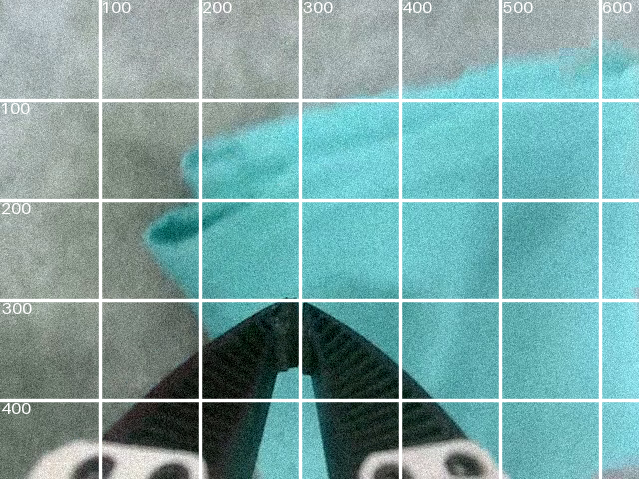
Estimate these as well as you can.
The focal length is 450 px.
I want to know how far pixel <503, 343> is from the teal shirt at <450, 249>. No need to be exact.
Approx. 5 centimeters
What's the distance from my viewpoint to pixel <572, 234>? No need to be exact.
Approx. 17 centimeters
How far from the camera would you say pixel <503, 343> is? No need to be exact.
Approx. 18 centimeters
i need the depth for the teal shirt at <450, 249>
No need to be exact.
Approx. 16 centimeters
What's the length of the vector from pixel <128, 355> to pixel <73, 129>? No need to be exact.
Approx. 8 centimeters
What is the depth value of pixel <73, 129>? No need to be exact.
Approx. 15 centimeters
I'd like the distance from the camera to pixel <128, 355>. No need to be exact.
Approx. 17 centimeters
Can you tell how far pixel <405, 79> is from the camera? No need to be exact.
Approx. 15 centimeters
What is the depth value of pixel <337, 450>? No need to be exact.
Approx. 8 centimeters
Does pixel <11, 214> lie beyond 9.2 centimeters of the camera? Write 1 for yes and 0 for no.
1
